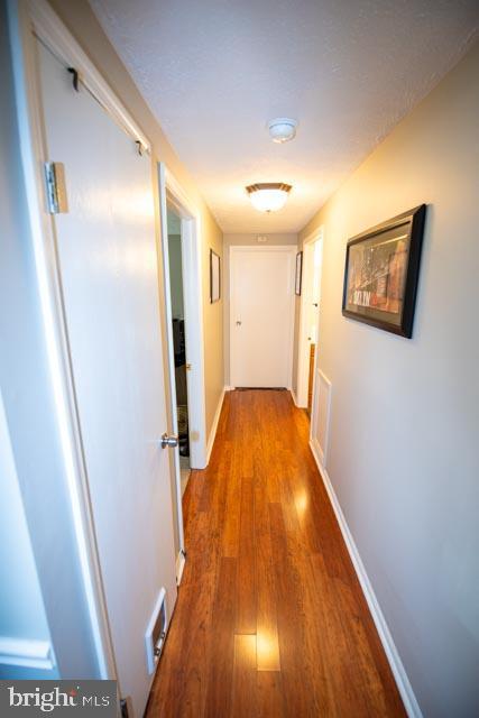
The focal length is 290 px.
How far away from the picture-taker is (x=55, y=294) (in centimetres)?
55

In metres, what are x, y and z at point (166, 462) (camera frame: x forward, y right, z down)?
(1.33, -0.33, 0.47)

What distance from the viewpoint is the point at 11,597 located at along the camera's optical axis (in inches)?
21.5

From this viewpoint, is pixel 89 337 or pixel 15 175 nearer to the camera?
pixel 15 175

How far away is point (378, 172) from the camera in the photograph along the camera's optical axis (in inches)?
56.3

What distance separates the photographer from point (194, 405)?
2330mm

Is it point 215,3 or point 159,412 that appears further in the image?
point 159,412

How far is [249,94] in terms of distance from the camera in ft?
3.42

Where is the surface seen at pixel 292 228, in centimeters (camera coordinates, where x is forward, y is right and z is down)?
(356, 65, -160)

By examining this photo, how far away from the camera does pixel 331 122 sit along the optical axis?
122cm

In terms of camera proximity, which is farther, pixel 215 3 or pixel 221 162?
pixel 221 162

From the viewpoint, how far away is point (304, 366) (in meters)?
3.67

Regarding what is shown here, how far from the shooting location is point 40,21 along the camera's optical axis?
0.51 metres

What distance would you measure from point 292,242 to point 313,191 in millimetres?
1820

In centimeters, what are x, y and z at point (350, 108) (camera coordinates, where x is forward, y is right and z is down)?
(112, 43, -97)

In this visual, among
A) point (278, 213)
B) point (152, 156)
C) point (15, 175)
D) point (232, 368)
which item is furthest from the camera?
point (232, 368)

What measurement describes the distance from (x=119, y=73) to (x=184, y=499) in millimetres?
2284

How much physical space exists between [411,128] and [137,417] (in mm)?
1500

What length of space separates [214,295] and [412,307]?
2206mm

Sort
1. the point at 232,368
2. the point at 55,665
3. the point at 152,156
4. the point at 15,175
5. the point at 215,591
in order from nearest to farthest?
the point at 15,175 < the point at 55,665 < the point at 152,156 < the point at 215,591 < the point at 232,368

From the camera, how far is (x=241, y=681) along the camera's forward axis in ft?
3.78

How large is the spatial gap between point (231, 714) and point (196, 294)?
209cm

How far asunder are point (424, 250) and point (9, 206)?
1.21 meters
